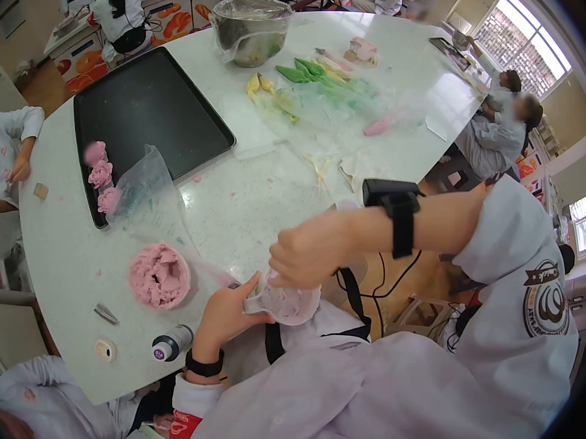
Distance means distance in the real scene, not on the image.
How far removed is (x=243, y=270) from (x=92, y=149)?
498mm

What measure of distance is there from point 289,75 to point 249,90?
0.15m

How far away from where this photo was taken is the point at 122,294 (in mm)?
363

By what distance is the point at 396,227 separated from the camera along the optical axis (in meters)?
0.20

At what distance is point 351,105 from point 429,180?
62.46 inches

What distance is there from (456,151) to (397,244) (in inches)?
71.80

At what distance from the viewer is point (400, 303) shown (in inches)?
54.55

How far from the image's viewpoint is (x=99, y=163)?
381mm

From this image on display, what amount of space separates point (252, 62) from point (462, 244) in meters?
0.71

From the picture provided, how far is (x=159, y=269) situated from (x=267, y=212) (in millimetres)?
250

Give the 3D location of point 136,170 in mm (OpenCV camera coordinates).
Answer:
(-293, -92, 348)

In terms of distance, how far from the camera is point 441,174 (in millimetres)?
1611

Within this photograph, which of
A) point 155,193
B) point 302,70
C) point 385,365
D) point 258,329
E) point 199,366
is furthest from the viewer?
point 302,70

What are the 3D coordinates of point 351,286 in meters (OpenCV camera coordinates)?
(0.154, 0.172, 0.558)

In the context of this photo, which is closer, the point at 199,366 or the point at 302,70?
the point at 199,366

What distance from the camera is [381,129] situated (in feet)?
1.98

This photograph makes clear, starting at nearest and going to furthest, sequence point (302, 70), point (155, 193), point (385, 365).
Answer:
point (385, 365) < point (155, 193) < point (302, 70)

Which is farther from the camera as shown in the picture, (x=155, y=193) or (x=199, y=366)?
(x=155, y=193)

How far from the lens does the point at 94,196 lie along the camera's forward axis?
379 millimetres

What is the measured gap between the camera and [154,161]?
39.0cm

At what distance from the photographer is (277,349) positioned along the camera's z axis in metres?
0.36

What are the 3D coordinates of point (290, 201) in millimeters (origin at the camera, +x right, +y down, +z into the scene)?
(-5, -40, 502)
